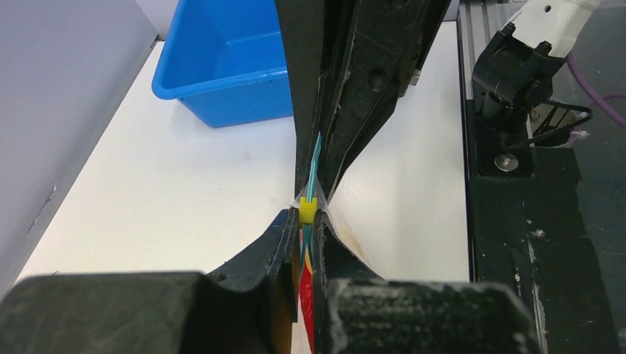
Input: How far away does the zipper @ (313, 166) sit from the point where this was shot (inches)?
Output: About 6.1 in.
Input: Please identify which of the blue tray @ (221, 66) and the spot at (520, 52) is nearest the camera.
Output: The spot at (520, 52).
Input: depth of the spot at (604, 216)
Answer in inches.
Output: About 15.3 in.
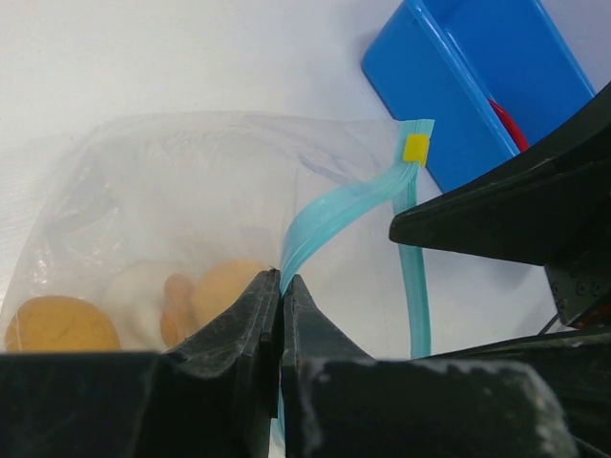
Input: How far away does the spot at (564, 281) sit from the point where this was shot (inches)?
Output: About 7.3 in.
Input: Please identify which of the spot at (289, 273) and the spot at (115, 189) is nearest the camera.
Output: The spot at (289, 273).
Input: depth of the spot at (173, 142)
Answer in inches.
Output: About 14.7 in.
